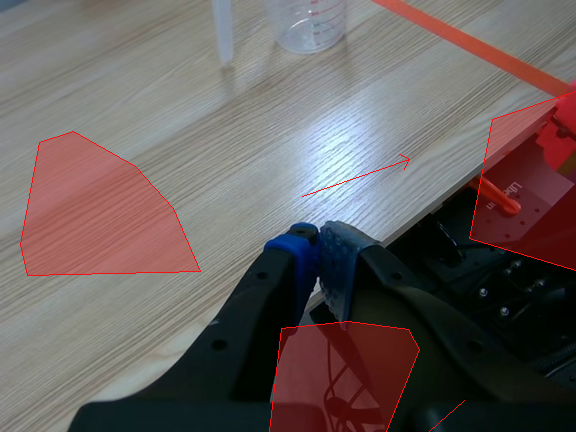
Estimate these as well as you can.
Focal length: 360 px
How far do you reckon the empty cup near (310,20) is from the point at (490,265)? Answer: 35.2 cm
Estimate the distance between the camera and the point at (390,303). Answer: 8.4 cm
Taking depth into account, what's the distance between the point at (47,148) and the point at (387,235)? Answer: 33.0 cm
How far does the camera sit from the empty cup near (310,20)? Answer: 32.1 cm
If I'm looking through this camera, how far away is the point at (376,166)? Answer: 28.0 cm
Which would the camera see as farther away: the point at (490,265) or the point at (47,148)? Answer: the point at (490,265)
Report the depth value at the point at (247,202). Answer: 28.0 cm
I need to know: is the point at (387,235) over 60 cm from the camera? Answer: nope
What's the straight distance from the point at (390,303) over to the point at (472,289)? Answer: 40.9 cm
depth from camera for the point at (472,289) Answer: 43.5 cm
